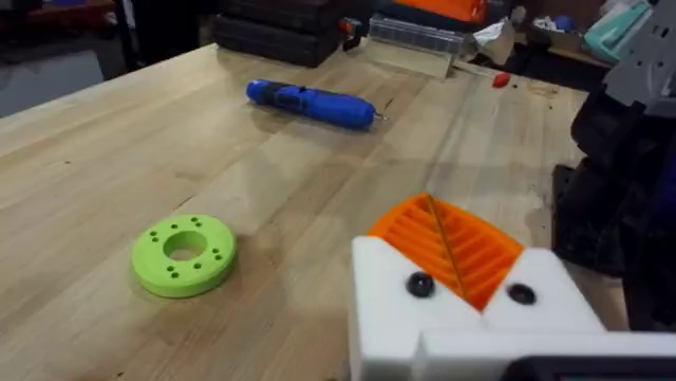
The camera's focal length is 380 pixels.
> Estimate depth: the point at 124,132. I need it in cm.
52.3 centimetres or so.
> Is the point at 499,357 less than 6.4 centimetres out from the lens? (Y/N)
N
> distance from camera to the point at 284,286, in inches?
Looks like 13.8 inches.
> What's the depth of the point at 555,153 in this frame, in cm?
About 60.5 centimetres.
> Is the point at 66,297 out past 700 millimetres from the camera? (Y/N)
N
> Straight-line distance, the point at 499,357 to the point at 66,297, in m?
Close to 0.346 metres.
